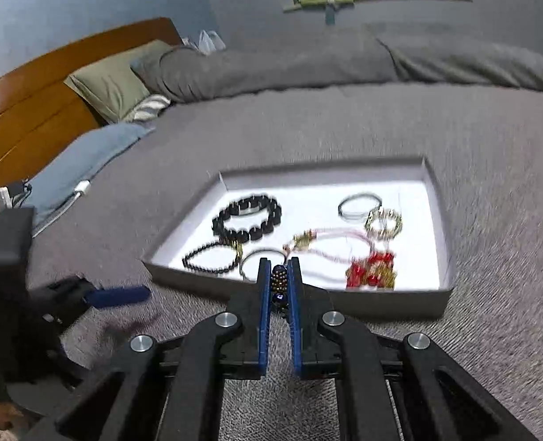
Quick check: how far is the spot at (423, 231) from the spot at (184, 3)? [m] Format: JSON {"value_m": 2.393}
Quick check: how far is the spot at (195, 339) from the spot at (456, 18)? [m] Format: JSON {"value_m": 2.504}
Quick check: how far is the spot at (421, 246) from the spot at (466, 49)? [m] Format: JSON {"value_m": 0.704}
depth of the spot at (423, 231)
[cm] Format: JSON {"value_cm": 23.7}
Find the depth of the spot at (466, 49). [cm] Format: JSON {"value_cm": 50.2}
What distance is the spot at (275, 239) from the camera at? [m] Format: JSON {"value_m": 0.298}
